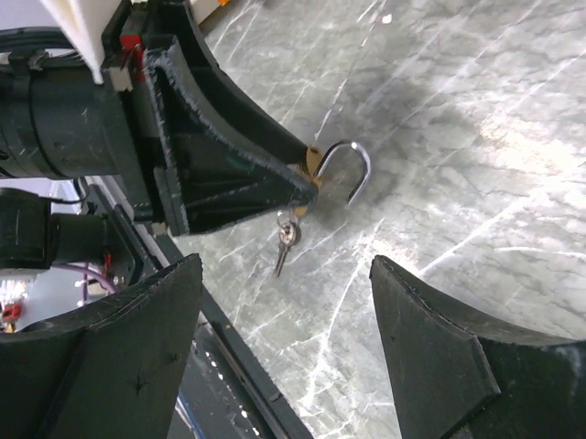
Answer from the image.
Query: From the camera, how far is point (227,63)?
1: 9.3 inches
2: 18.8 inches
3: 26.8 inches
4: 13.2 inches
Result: 4
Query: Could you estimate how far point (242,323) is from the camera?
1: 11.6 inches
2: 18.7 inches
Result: 1
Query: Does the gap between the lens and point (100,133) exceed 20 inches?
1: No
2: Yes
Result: 1
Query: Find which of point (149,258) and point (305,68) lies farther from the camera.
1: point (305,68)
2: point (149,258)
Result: 2
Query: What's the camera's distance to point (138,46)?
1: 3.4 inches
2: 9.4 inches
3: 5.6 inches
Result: 3
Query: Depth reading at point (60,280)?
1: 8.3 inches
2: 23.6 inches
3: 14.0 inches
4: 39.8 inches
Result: 2
